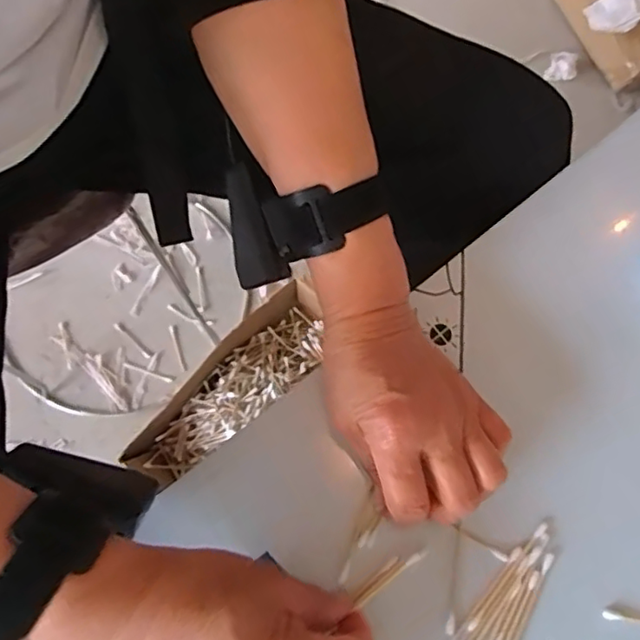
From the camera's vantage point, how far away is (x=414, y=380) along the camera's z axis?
0.307 m

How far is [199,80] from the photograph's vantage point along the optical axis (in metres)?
0.362

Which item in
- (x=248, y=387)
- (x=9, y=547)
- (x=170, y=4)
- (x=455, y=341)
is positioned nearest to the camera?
(x=9, y=547)

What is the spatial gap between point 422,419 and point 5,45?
23.1 centimetres

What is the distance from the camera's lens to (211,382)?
790 mm

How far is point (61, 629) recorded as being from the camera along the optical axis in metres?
0.250

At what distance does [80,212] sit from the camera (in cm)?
43.4

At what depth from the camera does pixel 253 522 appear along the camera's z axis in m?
0.340

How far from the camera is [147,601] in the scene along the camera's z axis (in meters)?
0.256

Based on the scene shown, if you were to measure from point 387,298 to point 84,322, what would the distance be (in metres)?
0.644

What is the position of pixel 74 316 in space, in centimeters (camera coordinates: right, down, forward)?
(-34.5, -0.6, 86.2)

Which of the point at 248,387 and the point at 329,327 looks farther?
the point at 248,387

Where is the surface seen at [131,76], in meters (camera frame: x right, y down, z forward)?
(-0.107, -0.139, 0.346)

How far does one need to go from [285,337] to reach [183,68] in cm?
50.1

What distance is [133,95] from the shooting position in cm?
35.5

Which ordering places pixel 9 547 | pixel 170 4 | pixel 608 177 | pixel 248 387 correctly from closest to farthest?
pixel 9 547
pixel 170 4
pixel 608 177
pixel 248 387

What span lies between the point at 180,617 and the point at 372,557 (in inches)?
4.59

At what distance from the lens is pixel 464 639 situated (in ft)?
1.035

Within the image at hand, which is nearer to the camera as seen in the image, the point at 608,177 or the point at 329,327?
the point at 329,327

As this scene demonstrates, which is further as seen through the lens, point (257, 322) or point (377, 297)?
point (257, 322)

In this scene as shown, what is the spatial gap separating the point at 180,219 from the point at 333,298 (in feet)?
0.526

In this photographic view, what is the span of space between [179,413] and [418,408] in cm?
55.0

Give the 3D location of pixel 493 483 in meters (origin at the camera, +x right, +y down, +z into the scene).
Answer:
(0.090, 0.085, 0.300)
